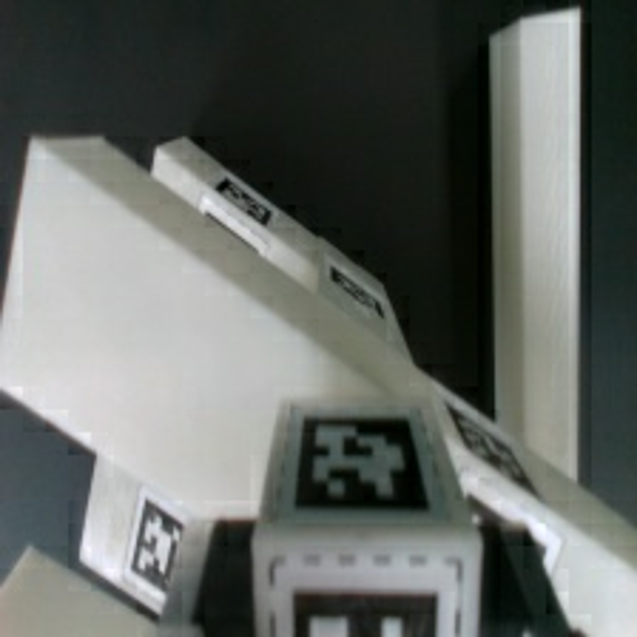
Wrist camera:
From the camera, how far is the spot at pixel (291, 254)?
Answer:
around 15.4 cm
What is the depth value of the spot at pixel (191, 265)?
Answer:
around 8.9 cm
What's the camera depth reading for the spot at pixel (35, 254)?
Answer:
around 8.9 cm
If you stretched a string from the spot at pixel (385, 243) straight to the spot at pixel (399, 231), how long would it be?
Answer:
around 0.6 cm
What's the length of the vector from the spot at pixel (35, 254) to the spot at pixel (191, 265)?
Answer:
around 3.1 cm
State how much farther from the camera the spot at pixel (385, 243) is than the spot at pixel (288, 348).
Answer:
around 9.9 cm
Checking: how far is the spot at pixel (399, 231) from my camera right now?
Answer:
around 18.9 cm
